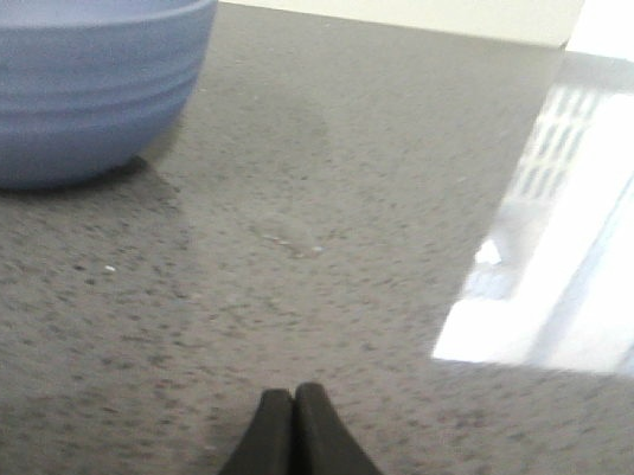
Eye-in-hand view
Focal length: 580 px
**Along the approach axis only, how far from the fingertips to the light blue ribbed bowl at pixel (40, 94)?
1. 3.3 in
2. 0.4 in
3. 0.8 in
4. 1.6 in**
1. 3.3 in

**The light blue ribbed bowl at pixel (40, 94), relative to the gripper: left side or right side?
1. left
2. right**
1. left

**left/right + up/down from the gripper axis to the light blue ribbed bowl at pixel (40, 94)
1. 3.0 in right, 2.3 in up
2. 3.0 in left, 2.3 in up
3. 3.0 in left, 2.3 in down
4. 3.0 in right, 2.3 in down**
2. 3.0 in left, 2.3 in up

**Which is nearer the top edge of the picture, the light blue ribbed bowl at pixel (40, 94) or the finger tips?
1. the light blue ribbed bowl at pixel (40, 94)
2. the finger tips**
1. the light blue ribbed bowl at pixel (40, 94)

